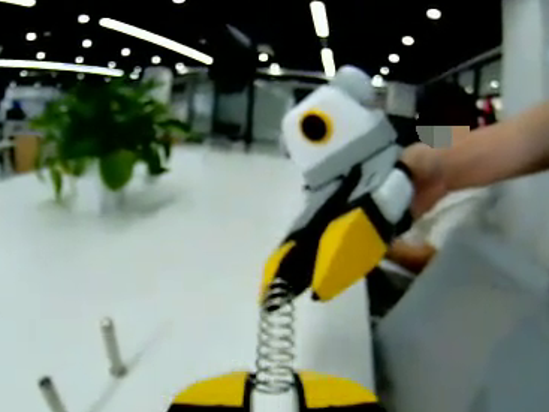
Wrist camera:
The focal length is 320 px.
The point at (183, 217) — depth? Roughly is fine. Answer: 25 inches.
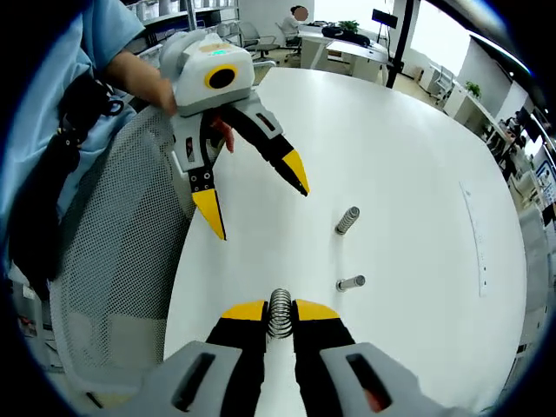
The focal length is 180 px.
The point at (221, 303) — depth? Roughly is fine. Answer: 8 inches.
